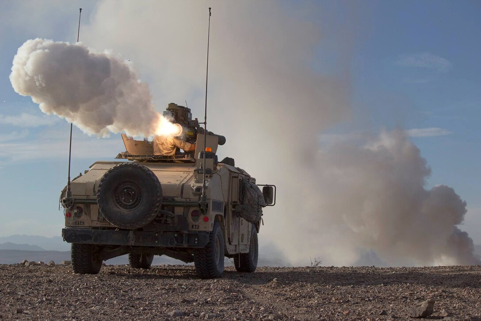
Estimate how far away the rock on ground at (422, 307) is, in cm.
783.2
